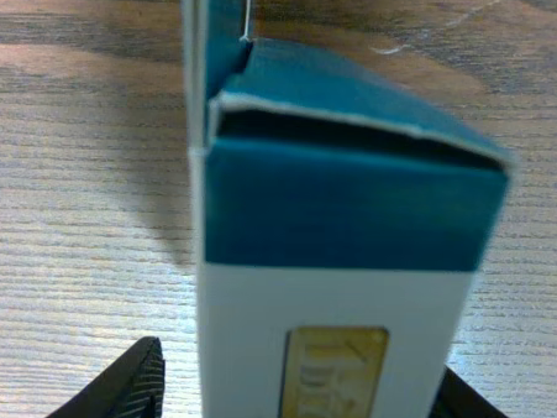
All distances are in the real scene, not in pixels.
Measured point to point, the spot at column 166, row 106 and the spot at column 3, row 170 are 5 cm apart.
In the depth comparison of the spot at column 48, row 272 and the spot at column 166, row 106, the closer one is the spot at column 166, row 106.
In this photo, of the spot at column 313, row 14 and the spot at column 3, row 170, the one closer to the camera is the spot at column 313, row 14.
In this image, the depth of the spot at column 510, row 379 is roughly 14 cm.
